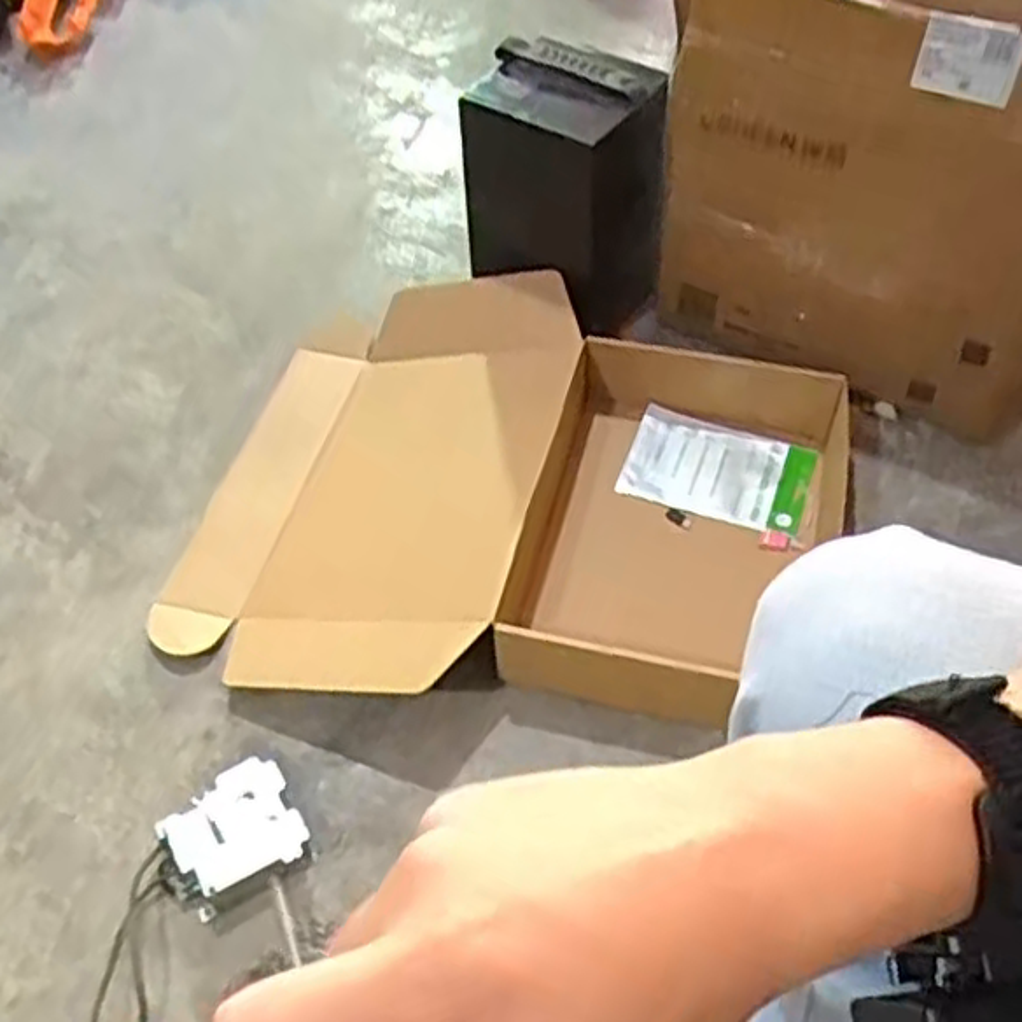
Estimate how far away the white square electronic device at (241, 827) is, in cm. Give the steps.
Edges: (156, 838), (283, 774)
Physical span ~ 11.1 cm
Span in pixels = sqrt((283 - 156)**2 + (838 - 774)**2) = 142 px
Focal length ~ 1060 px
Distance from the camera = focal length * physical span / span in pixels = 1060 * 11.1 / 142 = 82.9 cm
